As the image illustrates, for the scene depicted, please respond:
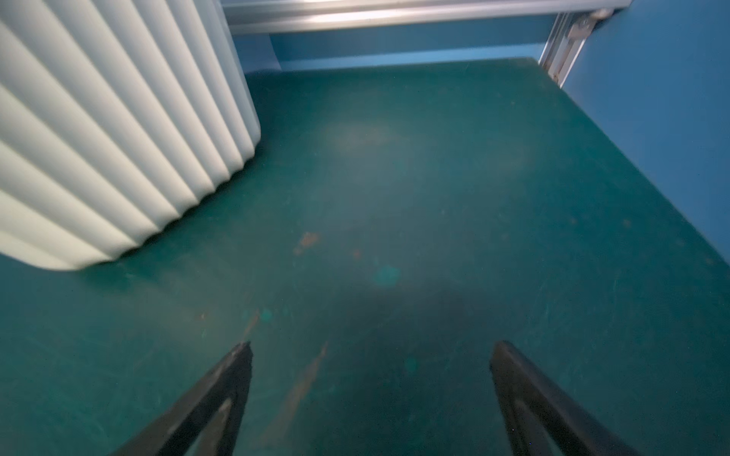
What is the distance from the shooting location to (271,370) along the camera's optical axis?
15.2 centimetres

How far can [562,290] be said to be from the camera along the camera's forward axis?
0.562 feet

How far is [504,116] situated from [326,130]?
0.203m

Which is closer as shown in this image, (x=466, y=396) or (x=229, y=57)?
(x=466, y=396)

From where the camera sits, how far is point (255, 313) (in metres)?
0.173

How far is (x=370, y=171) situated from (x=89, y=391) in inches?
9.26

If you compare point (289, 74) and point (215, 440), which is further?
point (289, 74)

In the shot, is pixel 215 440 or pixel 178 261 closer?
pixel 215 440

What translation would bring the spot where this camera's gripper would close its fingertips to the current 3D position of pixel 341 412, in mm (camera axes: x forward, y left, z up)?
(44, 13, -53)

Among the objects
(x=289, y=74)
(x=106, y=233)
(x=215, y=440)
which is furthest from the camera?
(x=289, y=74)

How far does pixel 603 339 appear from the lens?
0.501 ft

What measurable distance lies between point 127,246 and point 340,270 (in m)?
0.162

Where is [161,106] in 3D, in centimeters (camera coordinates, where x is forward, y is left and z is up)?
(16.5, 13.3, 6.1)

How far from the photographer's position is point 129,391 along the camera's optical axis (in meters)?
0.149

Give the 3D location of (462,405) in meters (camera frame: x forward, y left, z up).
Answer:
(0.138, -0.051, -0.099)

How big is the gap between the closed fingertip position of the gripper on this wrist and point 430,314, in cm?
8.5

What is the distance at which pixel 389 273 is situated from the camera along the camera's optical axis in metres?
0.185

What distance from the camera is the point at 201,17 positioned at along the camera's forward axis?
0.165m

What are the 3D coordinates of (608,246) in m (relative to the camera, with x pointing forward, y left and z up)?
(0.188, -0.177, -0.026)

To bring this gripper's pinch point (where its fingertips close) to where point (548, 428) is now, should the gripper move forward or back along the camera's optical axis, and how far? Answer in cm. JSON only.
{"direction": "back", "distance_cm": 2.6}

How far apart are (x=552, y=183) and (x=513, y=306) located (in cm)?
12.2

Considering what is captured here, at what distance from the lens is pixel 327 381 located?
0.148m

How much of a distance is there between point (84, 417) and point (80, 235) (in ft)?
0.327

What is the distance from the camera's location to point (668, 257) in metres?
0.180

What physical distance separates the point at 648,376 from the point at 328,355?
178 millimetres

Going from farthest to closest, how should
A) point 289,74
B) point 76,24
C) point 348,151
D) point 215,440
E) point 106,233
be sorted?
point 289,74
point 348,151
point 106,233
point 76,24
point 215,440

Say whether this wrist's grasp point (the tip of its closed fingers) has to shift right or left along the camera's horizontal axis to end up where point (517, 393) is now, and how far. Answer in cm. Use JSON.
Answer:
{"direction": "right", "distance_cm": 4.9}
